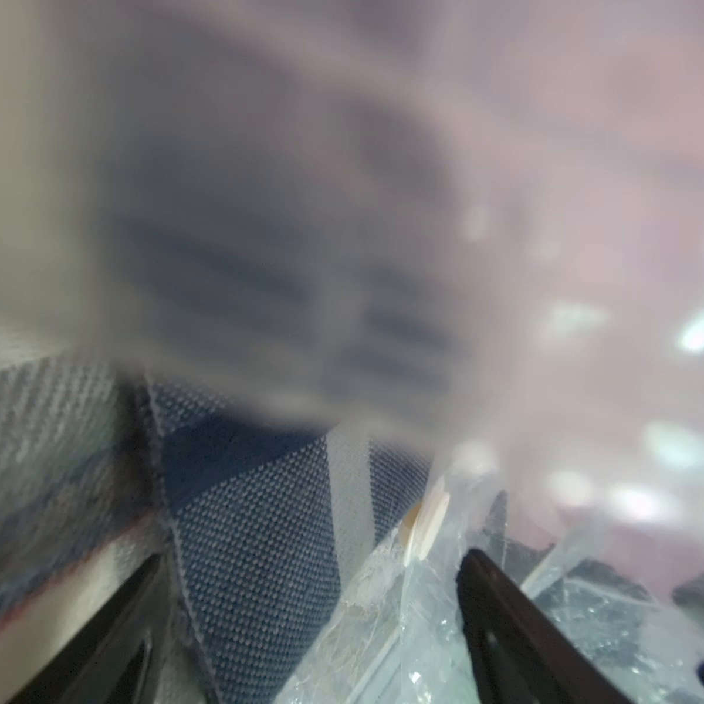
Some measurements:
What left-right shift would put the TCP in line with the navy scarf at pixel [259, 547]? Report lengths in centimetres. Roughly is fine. For the navy scarf at pixel [259, 547]: 2 cm to the left.
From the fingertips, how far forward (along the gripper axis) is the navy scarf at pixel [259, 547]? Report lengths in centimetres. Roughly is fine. That'd be 2 cm.
